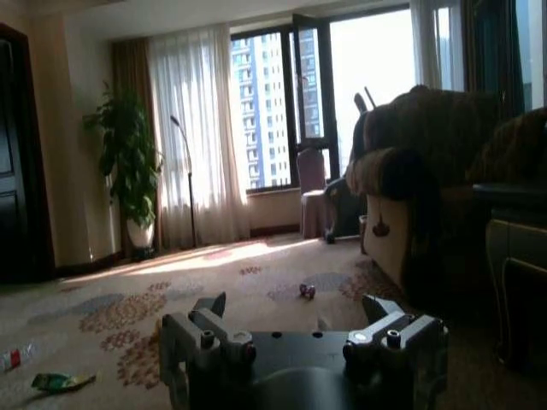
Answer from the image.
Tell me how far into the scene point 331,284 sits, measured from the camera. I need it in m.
Looks like 1.90 m.
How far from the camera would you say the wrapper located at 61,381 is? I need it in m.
Somewhere near 1.21 m.
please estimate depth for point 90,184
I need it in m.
About 3.31 m from the camera.
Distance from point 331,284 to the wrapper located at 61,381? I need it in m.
Just about 1.49 m.
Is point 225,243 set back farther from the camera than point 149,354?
Yes.
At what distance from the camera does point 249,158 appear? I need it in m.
It's roughly 4.16 m from the lens.
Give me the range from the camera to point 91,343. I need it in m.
Around 1.55 m.
